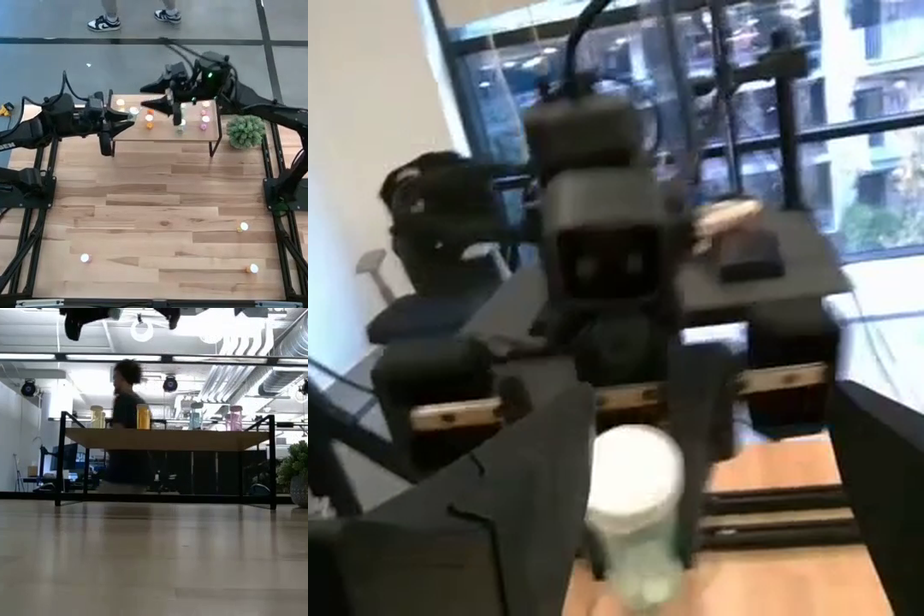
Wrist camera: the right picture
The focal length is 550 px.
I'm aiming for the white-capped bottle seen at x=637, y=498: left or right from here?
A. right B. left
-> B
Along the line the hand is pointing, how far ahead of the fingertips does the white-capped bottle seen at x=637, y=498 lie?
-> 1.2 cm
